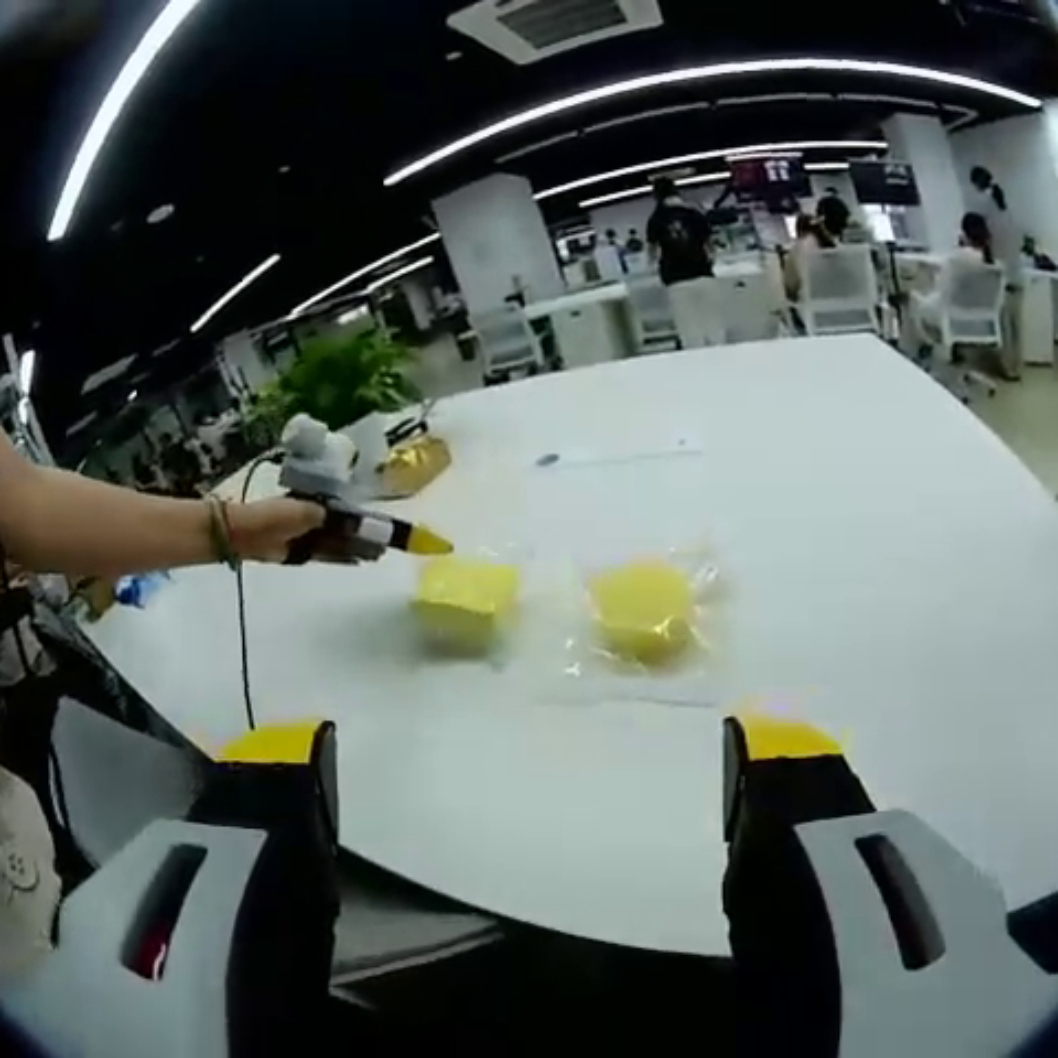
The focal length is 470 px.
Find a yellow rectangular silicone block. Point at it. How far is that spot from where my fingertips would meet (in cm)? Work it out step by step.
Where the fingertips would meet: pixel (566, 710), depth ≈ 12.8 cm
Yellow rectangular silicone block: pixel (644, 607), depth ≈ 33.7 cm
Ahead = object depth - fingertip depth = 33.7 - 12.8 = 20.9 cm
Right of the fingertips ≈ 7.6 cm
Down from the fingertips ≈ 0.9 cm
Distance = √(ahead² + right² + down²) = √(20.9² + 7.6² + 0.9²) = 22.3 cm
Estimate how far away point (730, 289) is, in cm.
254.5
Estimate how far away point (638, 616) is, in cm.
33.2
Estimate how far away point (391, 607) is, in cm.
51.2
